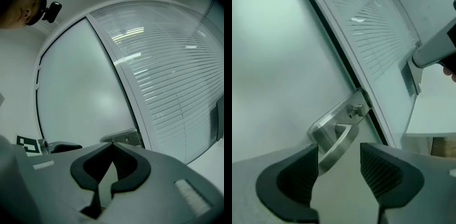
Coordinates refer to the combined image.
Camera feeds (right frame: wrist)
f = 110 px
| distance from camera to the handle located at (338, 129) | 22 centimeters. |
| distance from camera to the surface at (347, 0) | 30 centimeters. |
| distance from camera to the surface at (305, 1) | 19 centimeters. |
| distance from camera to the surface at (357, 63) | 27 centimeters. |
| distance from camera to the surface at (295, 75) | 19 centimeters. |
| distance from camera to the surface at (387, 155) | 7 centimeters. |
